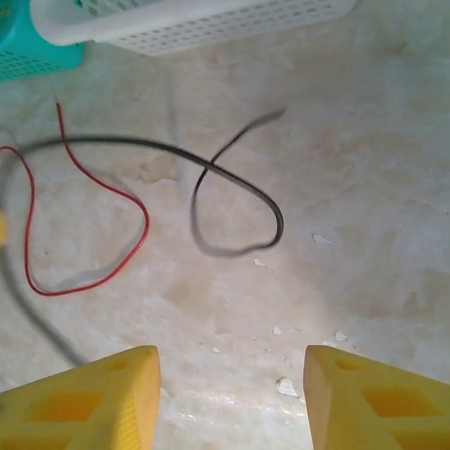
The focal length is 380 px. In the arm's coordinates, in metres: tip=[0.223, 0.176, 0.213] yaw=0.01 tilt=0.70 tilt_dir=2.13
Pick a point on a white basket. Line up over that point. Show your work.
White basket: at (139, 17)
Going straight down, the gripper lands at: (343, 301)
Error right in the image ~ -0.104 m
Error up in the image ~ 0.185 m
Image right, in the arm's axes = (cos(yaw), sin(yaw)) = (cos(0.01), sin(0.01)) = (1.000, 0.010)
Image up, in the arm's axes = (-sin(yaw), cos(yaw)) = (-0.010, 1.000)
Move = error right * image right + error up * image up = -0.104 * (1.000, 0.010) + 0.185 * (-0.010, 1.000) = (-0.106, 0.184) m
Goal = tip + move = (0.223, 0.176) + (-0.106, 0.184) = (0.117, 0.360) m
Length of the move = sqrt((-0.106)**2 + 0.184**2) = 0.212 m
Lined up before moving (within 0.02 m)? 0.212 >= 0.02, so no
